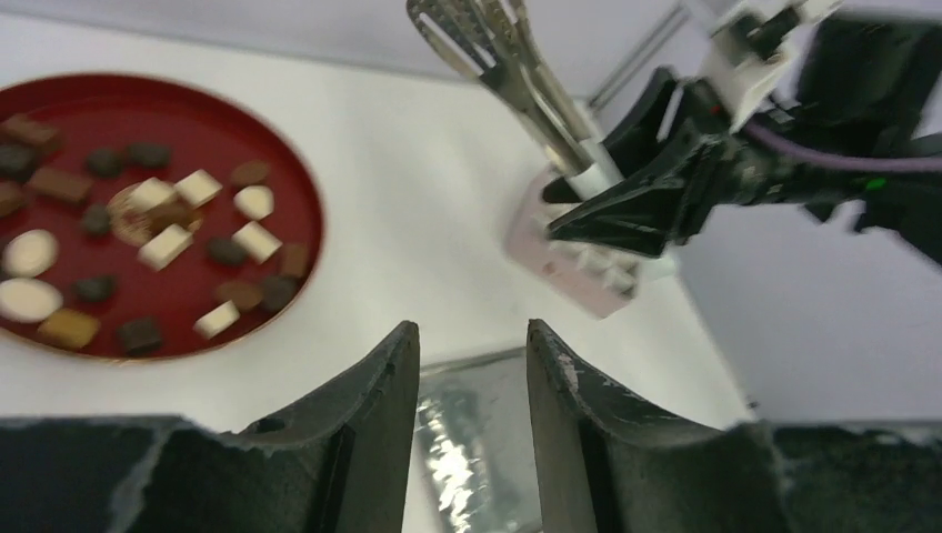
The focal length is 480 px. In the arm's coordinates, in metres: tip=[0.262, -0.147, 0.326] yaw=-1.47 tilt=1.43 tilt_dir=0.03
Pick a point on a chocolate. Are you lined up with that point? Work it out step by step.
Chocolate: pixel (53, 183)
Where the gripper would land if lowered vertically: (306, 469)
Gap right in the picture: about -0.240 m
Gap up in the picture: about 0.201 m
Picture right, in the arm's axes = (cos(yaw), sin(yaw)) = (cos(-1.47), sin(-1.47)) = (0.101, -0.995)
Picture up, in the arm's axes = (-sin(yaw), cos(yaw)) = (0.995, 0.101)
Move = gap right * picture right + gap up * picture up = -0.240 * (0.101, -0.995) + 0.201 * (0.995, 0.101) = (0.176, 0.259) m
Target = tip + move = (0.262, -0.147) + (0.176, 0.259) = (0.438, 0.112) m
Length of the move = sqrt(0.176^2 + 0.259^2) = 0.313 m
Lined up (within 0.02 m)? 0.313 >= 0.02, so no
